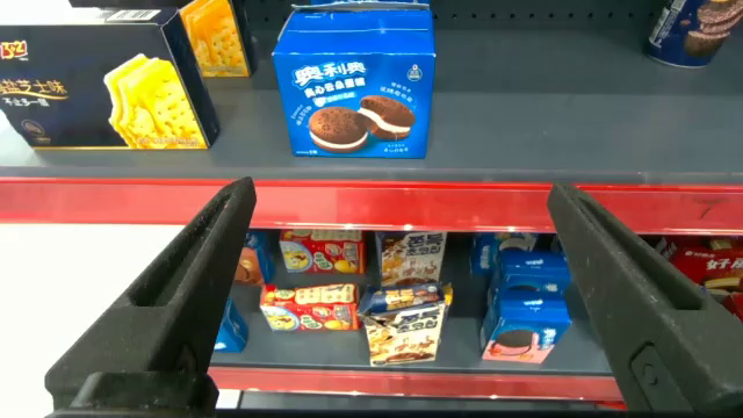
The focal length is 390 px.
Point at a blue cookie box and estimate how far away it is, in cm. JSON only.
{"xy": [360, 51], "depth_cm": 25.4}
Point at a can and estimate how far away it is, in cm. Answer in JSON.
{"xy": [694, 24], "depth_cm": 38.9}
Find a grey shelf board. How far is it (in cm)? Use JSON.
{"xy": [561, 108], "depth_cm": 35.9}
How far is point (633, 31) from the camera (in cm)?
47.5
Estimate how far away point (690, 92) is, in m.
0.378
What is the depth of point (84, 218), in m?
0.321
